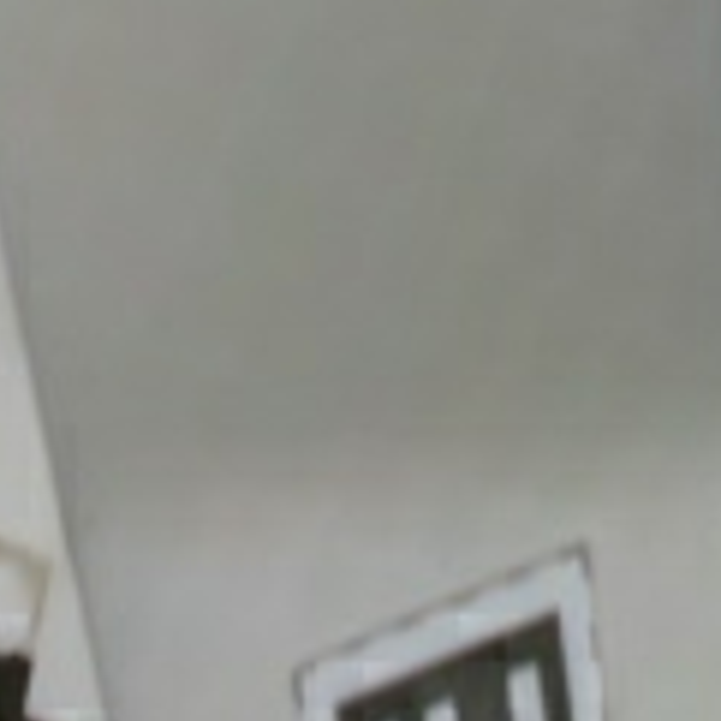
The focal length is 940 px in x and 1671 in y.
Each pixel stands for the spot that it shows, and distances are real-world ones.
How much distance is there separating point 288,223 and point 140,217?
11mm

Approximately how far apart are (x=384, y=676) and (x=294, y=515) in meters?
0.011

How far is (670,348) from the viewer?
73 millimetres

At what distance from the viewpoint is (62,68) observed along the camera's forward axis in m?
0.070

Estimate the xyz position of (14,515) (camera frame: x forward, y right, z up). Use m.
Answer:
(0.112, -0.040, -0.010)

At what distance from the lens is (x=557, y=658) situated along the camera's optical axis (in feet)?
0.260

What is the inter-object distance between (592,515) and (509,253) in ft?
0.048

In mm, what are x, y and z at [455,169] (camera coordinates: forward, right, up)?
(71, 7, 8)

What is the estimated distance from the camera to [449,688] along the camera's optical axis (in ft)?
0.263

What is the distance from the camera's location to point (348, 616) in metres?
0.079

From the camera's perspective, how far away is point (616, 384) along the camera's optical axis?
74 millimetres

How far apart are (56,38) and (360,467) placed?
1.15 inches

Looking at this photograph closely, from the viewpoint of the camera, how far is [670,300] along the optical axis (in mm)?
72

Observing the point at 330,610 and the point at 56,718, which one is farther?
the point at 56,718

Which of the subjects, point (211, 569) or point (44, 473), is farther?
point (44, 473)

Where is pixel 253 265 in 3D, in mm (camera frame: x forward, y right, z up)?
(73, -8, 4)

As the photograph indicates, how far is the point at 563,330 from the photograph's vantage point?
7.3 centimetres

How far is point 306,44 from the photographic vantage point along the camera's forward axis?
69mm

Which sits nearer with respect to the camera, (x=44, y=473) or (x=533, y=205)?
(x=533, y=205)
